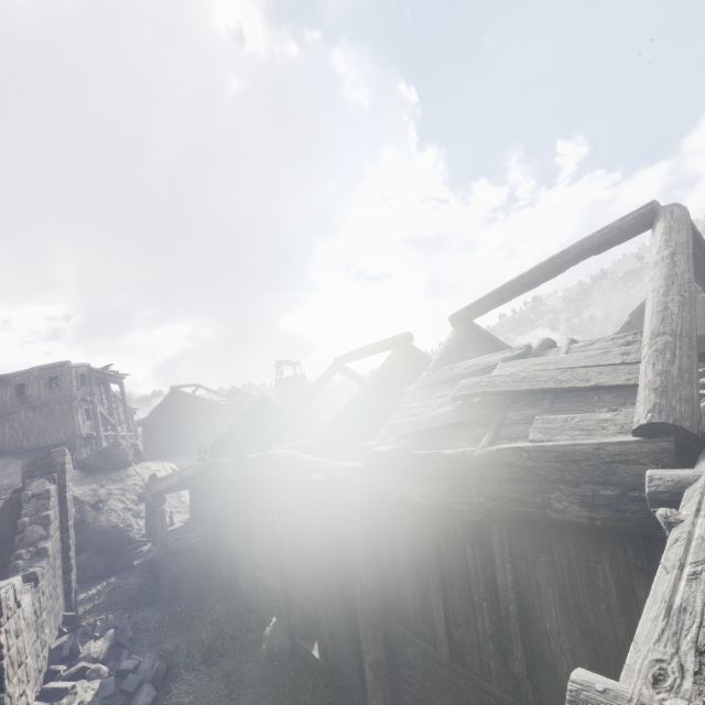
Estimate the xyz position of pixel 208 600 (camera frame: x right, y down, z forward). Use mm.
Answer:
(-5404, 9337, 13250)

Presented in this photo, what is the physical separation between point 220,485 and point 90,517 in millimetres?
9722

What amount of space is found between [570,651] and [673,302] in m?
4.04

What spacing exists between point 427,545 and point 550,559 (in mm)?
1825

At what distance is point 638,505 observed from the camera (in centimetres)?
307

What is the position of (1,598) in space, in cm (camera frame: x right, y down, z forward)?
(-571, 401, 573)

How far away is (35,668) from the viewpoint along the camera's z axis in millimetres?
8539

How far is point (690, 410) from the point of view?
3.07 metres

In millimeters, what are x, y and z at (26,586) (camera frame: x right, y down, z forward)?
(-8087, 5816, 8758)

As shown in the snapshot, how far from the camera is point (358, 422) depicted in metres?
10.2

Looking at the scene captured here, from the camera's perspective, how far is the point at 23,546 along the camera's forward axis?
427 inches

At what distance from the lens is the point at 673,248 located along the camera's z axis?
497 cm

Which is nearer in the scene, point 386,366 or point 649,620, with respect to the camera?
point 649,620

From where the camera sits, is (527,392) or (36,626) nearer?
(527,392)

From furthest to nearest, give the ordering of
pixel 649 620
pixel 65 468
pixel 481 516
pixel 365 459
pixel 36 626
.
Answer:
1. pixel 65 468
2. pixel 36 626
3. pixel 365 459
4. pixel 481 516
5. pixel 649 620

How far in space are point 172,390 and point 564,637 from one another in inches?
1801

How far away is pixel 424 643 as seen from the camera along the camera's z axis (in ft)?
17.7

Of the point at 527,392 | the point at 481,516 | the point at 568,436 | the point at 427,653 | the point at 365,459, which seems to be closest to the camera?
the point at 568,436

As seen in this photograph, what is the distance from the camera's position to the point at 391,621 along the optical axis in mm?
6020

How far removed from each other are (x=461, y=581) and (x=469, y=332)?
6.54 m

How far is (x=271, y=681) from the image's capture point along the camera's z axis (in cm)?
811

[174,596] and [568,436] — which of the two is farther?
[174,596]

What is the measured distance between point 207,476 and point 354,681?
1066cm
